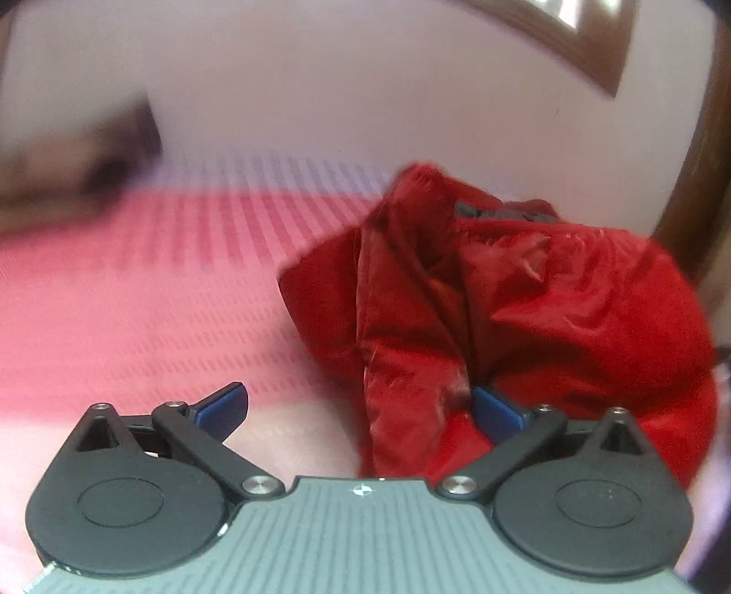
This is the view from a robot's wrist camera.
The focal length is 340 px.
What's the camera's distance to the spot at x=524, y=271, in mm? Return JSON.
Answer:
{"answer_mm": 149}
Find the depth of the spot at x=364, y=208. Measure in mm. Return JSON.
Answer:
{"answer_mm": 412}
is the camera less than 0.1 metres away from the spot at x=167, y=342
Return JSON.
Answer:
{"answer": false}
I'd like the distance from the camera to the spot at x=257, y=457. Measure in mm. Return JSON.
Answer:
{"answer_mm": 149}
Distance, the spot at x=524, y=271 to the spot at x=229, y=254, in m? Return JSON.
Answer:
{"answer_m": 0.232}
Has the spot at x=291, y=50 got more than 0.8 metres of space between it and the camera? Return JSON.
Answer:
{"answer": false}
